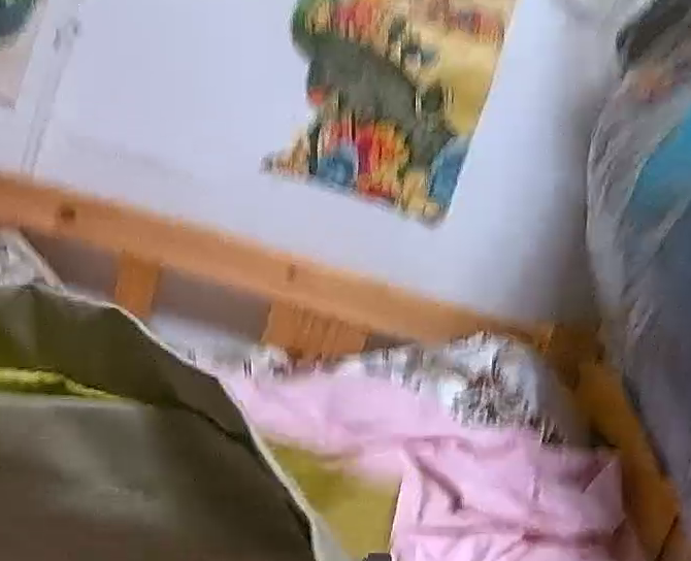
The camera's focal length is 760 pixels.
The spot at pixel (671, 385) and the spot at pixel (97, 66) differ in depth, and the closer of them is the spot at pixel (671, 385).
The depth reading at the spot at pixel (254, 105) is 93.8cm.
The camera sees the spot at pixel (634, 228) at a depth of 59.4cm.
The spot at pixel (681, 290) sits 49.1cm from the camera.
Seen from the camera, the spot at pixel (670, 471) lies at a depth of 48.0cm.
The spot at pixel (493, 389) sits 74.4cm from the camera.
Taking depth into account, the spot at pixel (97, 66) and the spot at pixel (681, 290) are 75.3cm apart.
